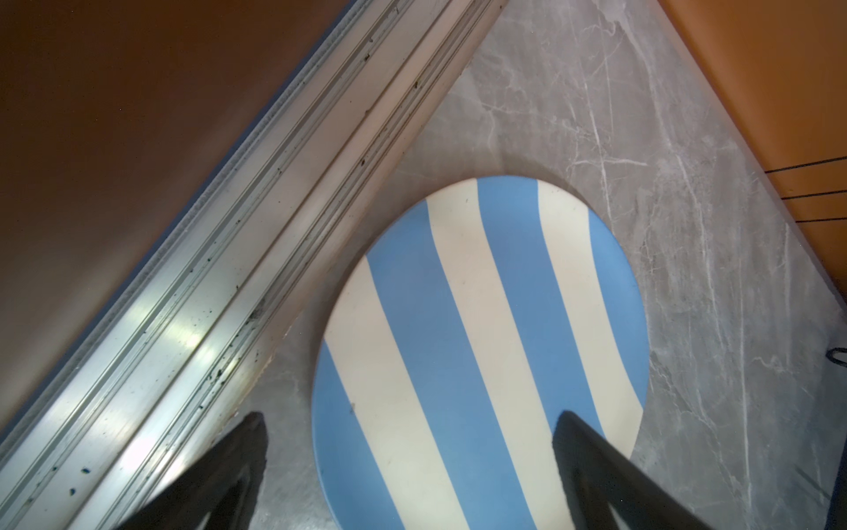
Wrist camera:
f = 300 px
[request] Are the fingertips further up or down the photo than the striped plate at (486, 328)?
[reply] down
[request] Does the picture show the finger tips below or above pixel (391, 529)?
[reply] above
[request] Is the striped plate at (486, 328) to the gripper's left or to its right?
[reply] right
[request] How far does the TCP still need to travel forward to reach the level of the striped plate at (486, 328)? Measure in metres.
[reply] 0.062 m
